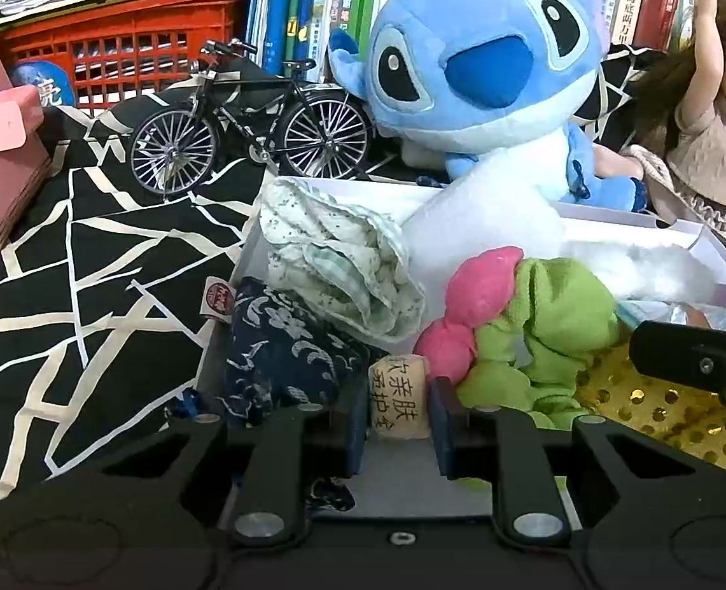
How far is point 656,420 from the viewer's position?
14.4 cm

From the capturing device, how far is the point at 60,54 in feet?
0.937

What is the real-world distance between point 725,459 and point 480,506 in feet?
0.306

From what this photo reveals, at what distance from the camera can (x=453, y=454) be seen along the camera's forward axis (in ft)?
0.303

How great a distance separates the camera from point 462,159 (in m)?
0.293

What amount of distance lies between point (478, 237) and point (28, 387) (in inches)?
8.58

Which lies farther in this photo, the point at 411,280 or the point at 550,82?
the point at 550,82

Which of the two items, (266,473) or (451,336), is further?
(451,336)

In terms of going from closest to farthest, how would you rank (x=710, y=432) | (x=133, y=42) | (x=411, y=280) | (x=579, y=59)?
1. (x=710, y=432)
2. (x=411, y=280)
3. (x=579, y=59)
4. (x=133, y=42)

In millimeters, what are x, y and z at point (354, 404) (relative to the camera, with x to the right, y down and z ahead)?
(-2, 26, 112)

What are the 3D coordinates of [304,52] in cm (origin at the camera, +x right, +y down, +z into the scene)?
(-4.7, -18.3, 32.6)

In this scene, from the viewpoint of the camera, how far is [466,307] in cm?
15.7

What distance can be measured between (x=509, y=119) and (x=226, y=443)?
0.745 ft

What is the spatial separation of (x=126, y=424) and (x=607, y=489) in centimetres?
17.3

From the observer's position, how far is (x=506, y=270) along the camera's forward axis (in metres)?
0.159

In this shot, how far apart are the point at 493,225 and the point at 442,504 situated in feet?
0.389

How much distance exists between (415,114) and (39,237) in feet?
0.845

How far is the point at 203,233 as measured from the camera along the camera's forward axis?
280 mm

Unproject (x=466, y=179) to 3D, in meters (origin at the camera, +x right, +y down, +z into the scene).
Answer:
(0.045, -0.051, 0.201)

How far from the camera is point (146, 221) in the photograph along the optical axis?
0.287 meters

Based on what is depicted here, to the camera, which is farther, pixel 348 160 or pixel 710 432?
pixel 348 160

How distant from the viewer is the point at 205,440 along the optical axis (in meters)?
0.083

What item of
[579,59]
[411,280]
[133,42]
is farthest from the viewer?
[133,42]
